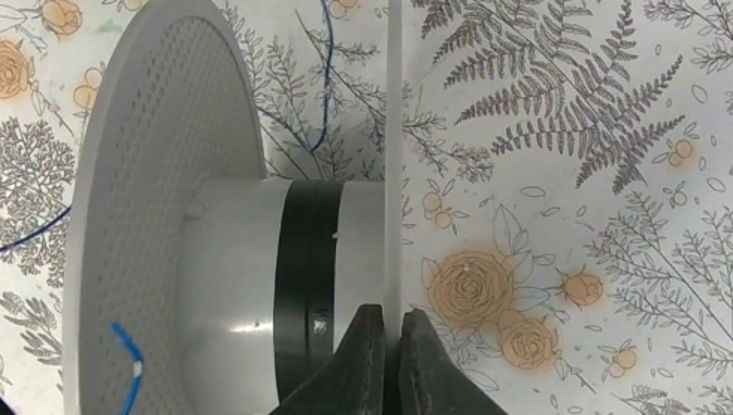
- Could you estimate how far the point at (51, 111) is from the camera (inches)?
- 13 inches.
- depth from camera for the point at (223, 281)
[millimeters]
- 190 millimeters.
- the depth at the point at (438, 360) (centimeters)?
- 11 centimeters.
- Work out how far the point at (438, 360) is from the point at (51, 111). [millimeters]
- 284 millimeters.
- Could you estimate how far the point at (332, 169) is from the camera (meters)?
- 0.32 meters.
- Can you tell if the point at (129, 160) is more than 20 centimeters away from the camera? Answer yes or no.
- No.
